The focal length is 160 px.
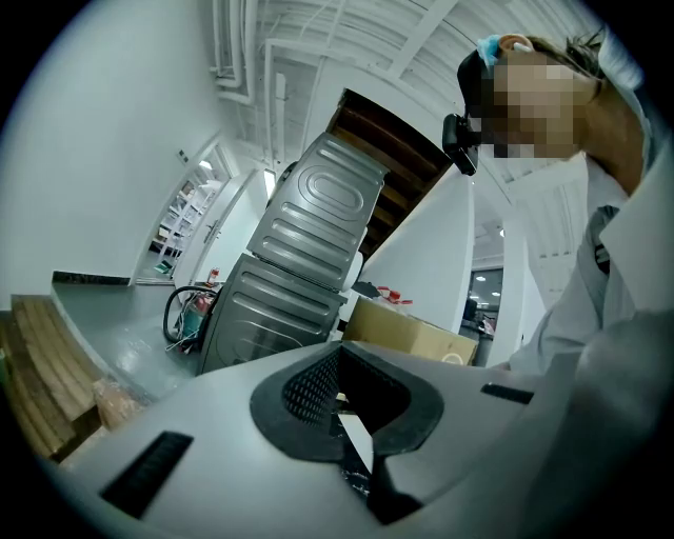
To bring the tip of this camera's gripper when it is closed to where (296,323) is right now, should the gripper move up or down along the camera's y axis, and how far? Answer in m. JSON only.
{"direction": "down", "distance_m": 0.207}

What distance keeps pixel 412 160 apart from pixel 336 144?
42.66 inches

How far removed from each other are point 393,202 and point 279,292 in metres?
1.674

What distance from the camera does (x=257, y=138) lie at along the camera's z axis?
69.03 inches

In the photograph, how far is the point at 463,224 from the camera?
1.138 m

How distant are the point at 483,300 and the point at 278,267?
7.766m

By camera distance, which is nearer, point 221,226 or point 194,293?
point 194,293

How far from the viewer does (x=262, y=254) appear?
65.0 centimetres

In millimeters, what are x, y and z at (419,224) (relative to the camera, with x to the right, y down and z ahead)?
(976, -485, 1760)

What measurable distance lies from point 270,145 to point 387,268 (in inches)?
90.77

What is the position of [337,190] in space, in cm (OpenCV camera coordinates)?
(-0.5, -39.6, 79.1)

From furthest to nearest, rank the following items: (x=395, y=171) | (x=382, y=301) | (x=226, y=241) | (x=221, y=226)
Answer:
(x=226, y=241) > (x=221, y=226) > (x=395, y=171) > (x=382, y=301)

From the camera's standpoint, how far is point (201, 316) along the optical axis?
3.145 ft

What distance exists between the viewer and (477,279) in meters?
5.812

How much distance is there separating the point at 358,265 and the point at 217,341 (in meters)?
0.769

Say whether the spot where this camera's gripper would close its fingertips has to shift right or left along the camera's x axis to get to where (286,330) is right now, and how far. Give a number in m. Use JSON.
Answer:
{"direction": "left", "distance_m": 0.234}

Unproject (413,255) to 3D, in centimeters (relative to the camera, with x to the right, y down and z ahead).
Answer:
(82.7, -10.8, 165.8)

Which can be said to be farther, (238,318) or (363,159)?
(363,159)

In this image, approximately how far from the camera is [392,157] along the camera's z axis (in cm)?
149.8

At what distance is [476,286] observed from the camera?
574.2cm

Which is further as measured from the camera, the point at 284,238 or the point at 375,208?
the point at 375,208

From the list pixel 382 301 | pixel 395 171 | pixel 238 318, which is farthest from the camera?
pixel 395 171

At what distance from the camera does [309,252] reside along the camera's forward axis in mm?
714

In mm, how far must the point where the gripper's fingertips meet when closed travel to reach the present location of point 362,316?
853

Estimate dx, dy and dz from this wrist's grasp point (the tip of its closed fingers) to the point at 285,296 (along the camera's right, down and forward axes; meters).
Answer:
(-0.236, 0.083, 0.554)

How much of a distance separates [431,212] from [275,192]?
1.681 metres

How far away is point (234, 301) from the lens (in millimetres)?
596
